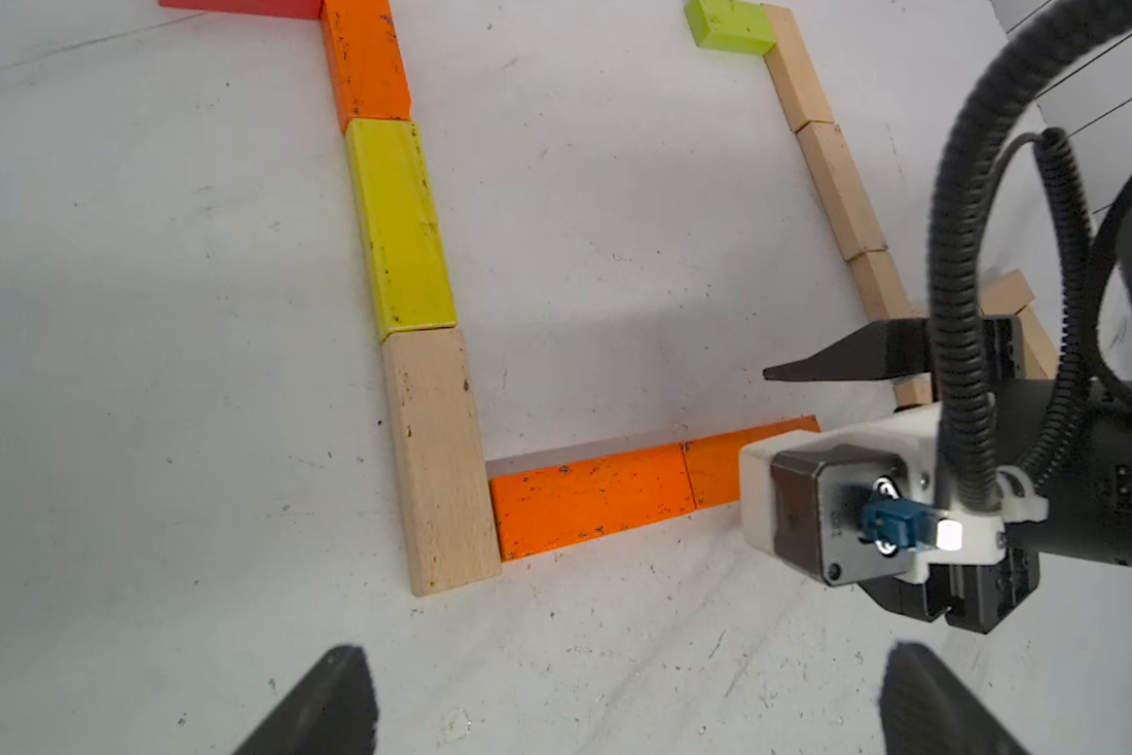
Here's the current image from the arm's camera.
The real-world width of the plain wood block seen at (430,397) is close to 3.0 centimeters.
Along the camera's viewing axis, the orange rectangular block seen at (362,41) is 30.0 centimeters out.
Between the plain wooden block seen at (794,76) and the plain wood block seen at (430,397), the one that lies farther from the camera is the plain wooden block.
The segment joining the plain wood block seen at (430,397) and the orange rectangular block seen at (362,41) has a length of 14.9 centimeters.
